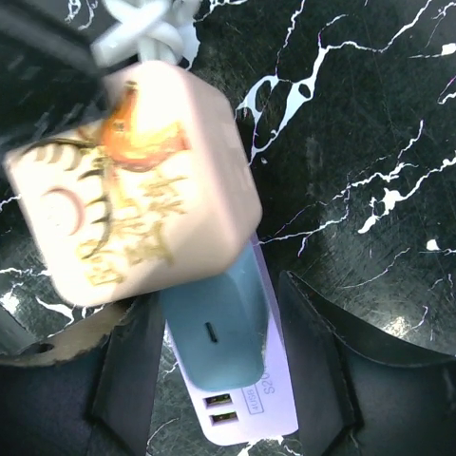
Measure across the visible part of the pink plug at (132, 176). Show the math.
Actual span ≈ 4.6 cm
Edges: (108, 117), (178, 284)
Apparent span = √((178 - 108)² + (284 - 117)²) = 181 px
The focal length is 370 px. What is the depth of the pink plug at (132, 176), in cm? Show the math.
Depth = focal length × actual span / apparent span = 370 × 4.6 / 181 = 9.4 cm
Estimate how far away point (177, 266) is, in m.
0.096
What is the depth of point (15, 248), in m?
0.204
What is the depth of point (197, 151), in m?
0.090
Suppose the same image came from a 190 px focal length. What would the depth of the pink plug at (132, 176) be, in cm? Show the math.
Depth = focal length × actual span / apparent span = 190 × 4.6 / 181 = 4.8 cm
